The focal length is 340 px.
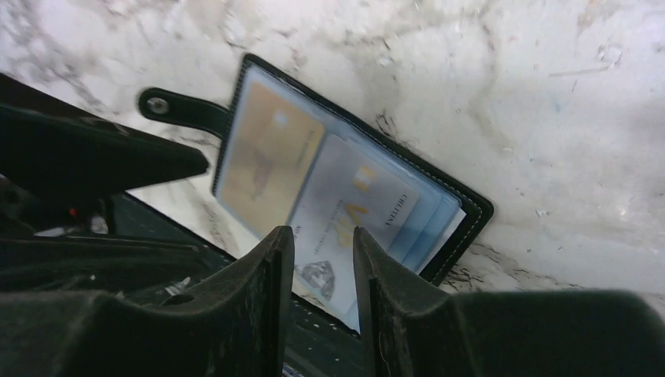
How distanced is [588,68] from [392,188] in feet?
0.28

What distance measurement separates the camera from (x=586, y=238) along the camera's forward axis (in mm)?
128

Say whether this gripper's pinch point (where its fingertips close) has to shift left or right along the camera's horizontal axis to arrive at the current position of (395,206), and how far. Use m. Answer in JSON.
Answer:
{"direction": "right", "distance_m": 0.034}

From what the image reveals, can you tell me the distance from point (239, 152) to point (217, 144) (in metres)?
0.03

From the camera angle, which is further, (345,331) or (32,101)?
(345,331)

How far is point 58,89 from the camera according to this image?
14.04 inches

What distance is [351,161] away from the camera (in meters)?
0.17

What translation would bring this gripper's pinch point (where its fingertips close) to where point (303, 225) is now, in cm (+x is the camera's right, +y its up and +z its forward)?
(-1.2, -0.1, 4.4)

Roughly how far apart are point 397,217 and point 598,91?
89 mm

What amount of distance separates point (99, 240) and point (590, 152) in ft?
0.56

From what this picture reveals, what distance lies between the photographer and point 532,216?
0.448ft

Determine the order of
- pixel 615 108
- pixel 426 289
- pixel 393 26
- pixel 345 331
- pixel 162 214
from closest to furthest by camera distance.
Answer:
1. pixel 426 289
2. pixel 615 108
3. pixel 393 26
4. pixel 345 331
5. pixel 162 214

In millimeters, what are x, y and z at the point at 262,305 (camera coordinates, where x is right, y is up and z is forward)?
(-19, -30, 87)

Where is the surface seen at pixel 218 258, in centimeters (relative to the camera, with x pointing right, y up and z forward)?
(-9.1, -5.4, 26.7)

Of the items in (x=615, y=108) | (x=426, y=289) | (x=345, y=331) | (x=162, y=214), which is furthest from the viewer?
(x=162, y=214)

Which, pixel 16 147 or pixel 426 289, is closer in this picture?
pixel 426 289

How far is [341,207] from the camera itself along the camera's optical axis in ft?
0.57

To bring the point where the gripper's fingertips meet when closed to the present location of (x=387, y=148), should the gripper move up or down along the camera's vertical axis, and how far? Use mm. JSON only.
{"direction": "up", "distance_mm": 39}

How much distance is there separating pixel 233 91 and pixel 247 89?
0.044ft

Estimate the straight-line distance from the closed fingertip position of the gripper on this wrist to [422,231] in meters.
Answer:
0.04

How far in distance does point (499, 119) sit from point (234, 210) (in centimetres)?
16.5

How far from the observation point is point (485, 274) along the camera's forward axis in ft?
0.50

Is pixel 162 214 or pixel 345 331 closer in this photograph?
pixel 345 331

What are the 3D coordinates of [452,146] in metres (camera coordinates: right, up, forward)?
(0.051, 0.019, 0.148)

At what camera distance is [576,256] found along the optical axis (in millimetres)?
131

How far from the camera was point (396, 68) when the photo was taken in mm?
153

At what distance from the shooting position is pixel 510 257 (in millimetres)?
145
